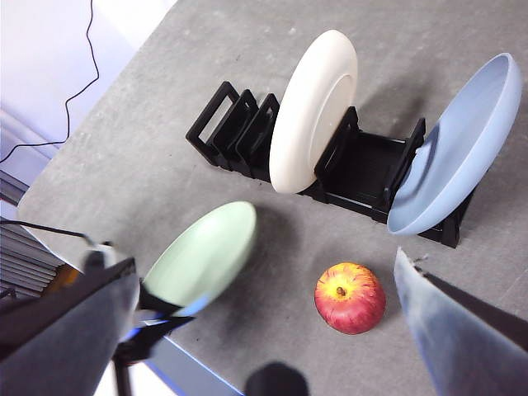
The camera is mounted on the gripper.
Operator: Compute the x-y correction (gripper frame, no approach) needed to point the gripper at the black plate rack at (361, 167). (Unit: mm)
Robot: right by 127mm, down by 75mm
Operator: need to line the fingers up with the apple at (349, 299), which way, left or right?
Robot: right
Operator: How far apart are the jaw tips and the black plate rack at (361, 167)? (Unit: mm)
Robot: 408mm
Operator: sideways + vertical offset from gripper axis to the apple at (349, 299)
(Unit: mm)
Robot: right by 80mm, down by 159mm
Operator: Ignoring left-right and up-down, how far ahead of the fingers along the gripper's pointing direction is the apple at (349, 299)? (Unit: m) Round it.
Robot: 0.20m
